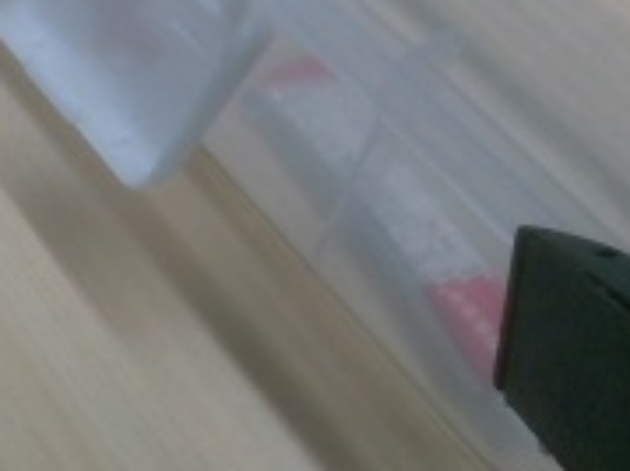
Operator: Give me the depth of the point at <395, 311>. A rough figure will do.
Robot: 0.22 m
Operator: Which is closest to the camera between the point at <508, 124> and the point at <72, 409>?
Robot: the point at <72, 409>
Operator: Camera-to-point at <448, 142> range? A rough figure will do.
Robot: 0.25 m
